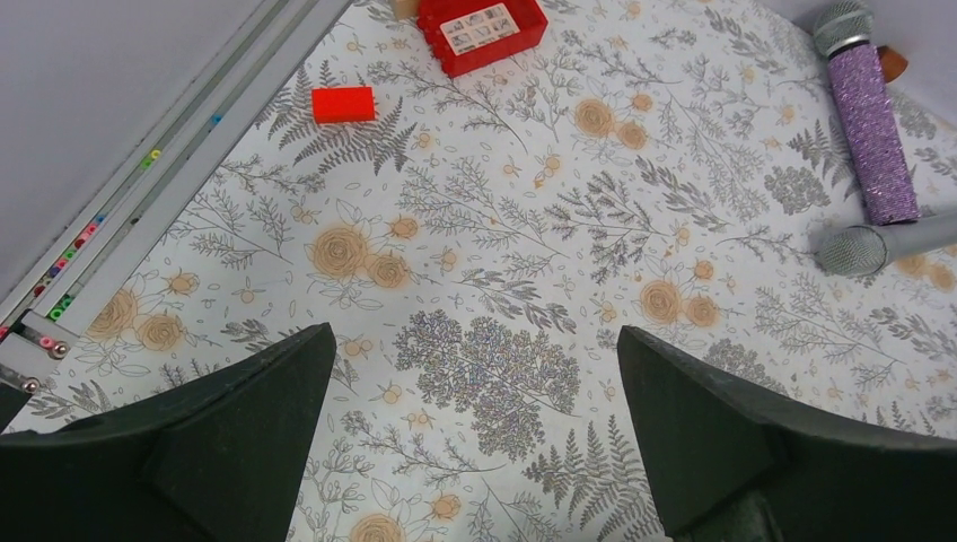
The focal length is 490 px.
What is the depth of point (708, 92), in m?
0.489
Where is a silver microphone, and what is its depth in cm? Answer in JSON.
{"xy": [862, 248], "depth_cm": 43.5}
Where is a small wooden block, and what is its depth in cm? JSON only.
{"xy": [343, 104], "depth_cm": 40.4}
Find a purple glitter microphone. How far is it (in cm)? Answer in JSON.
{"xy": [849, 64], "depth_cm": 48.9}
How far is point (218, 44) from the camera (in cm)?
42.6
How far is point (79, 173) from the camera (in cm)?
37.7
